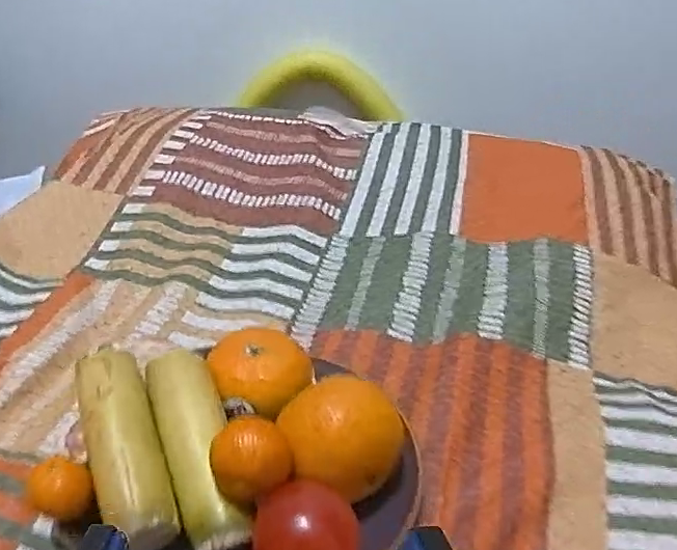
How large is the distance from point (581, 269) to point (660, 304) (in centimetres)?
7.6

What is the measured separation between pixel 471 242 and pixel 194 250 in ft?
0.747

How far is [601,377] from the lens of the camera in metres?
0.414

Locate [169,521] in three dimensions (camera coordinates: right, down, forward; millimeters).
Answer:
(-75, 110, 266)

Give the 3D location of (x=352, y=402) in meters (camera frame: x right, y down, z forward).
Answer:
(0.007, 0.058, 0.294)

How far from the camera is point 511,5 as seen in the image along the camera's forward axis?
4.009 feet

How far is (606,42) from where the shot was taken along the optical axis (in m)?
1.218

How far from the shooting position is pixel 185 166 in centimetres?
60.3

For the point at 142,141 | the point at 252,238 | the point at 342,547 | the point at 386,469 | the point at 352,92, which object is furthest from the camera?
the point at 352,92

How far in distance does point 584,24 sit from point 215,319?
112.3cm

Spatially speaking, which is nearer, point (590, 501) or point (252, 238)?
point (590, 501)

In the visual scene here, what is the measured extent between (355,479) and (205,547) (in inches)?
3.00

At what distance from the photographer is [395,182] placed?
61.0 centimetres

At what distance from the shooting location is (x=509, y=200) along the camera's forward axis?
556mm

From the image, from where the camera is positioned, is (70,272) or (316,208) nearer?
(70,272)

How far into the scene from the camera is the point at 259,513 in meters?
0.262

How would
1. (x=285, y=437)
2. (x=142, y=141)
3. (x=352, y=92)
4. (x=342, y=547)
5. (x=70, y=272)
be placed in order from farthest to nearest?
1. (x=352, y=92)
2. (x=142, y=141)
3. (x=70, y=272)
4. (x=285, y=437)
5. (x=342, y=547)

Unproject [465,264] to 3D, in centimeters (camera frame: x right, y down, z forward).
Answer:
(10.0, -1.0, 50.3)

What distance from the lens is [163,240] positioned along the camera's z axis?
20.91 inches

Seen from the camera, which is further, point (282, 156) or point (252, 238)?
point (282, 156)

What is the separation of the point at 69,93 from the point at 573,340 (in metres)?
1.410

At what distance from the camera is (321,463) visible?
11.09 inches

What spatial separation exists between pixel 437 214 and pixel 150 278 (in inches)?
9.68
